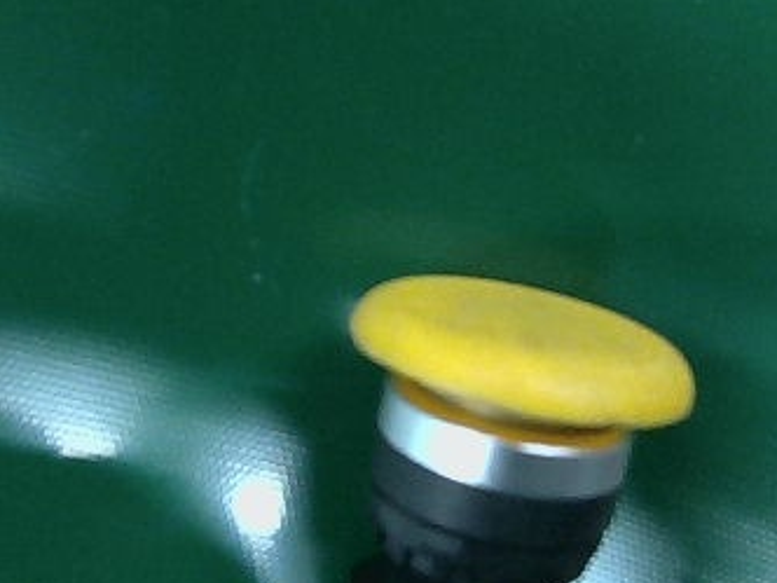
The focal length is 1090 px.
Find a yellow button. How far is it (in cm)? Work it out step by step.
Location: (516, 352)
Endpoints: (351, 319), (693, 388)
Span in pixels = sqrt((693 - 351)**2 + (388 - 319)**2) = 349 px
True span ~ 4.0 cm
Depth = focal length * true span / span in pixels = 1090 * 4.0 / 349 = 12.5 cm
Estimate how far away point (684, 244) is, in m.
0.136
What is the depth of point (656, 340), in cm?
12.4
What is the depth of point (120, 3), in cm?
11.9
